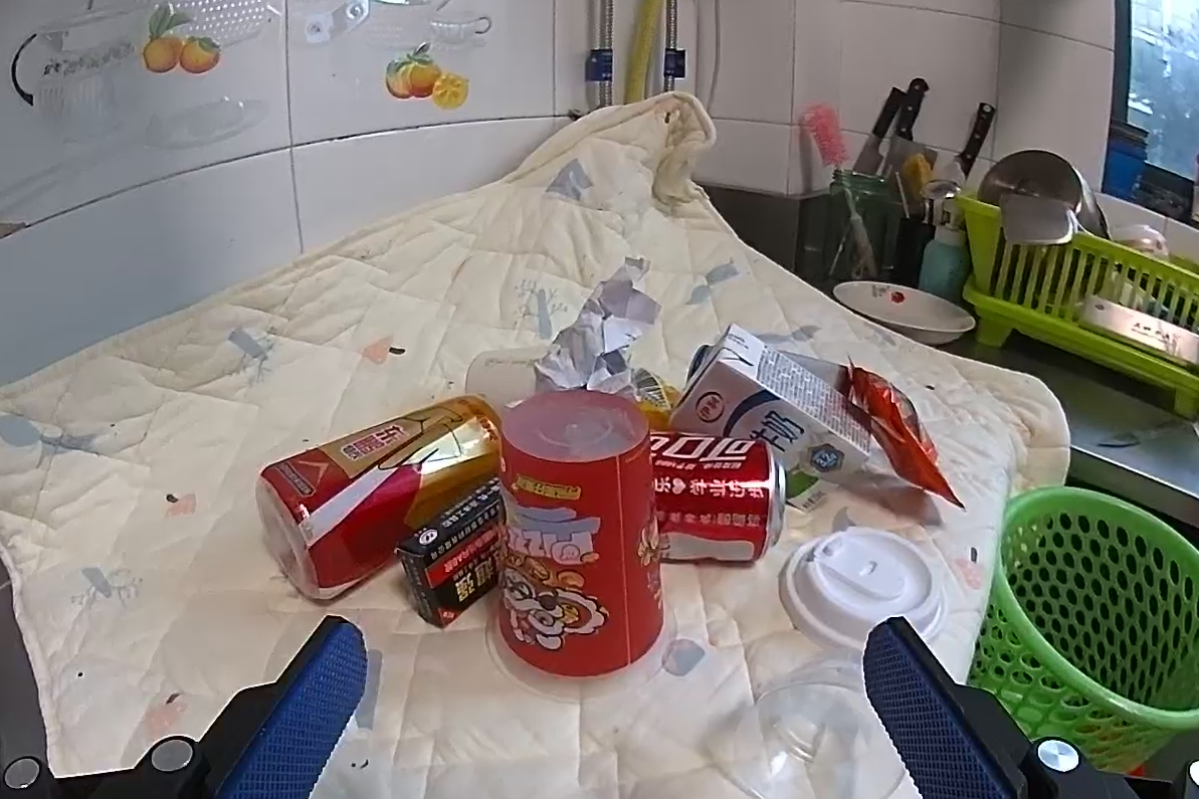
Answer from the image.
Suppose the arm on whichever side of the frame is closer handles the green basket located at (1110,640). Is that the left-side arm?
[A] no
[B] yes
A
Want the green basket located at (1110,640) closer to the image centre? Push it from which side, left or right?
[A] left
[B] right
B
